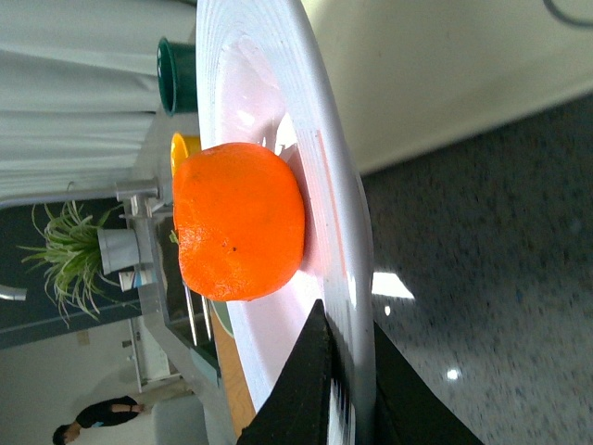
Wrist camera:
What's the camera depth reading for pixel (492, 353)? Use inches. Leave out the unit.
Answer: 6.9
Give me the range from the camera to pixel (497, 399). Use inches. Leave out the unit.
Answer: 7.0
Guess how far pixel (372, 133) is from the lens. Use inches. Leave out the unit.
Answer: 8.5
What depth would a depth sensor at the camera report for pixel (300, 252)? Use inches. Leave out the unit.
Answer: 5.8
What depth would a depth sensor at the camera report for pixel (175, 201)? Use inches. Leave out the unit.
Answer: 5.3
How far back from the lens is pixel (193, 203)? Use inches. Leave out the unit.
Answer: 5.1
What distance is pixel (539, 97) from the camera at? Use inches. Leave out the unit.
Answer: 5.3
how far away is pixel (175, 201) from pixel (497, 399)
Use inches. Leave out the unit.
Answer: 6.9
